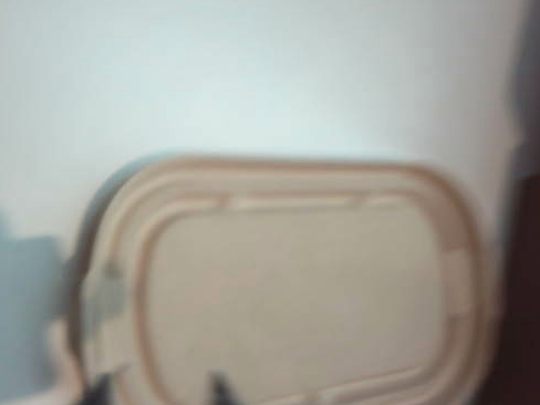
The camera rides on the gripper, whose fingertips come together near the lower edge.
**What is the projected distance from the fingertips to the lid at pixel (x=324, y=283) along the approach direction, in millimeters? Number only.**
116

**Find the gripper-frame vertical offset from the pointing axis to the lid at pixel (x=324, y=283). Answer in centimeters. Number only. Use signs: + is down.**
+6.9

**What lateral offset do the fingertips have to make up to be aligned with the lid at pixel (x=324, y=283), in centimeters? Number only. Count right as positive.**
+6.0

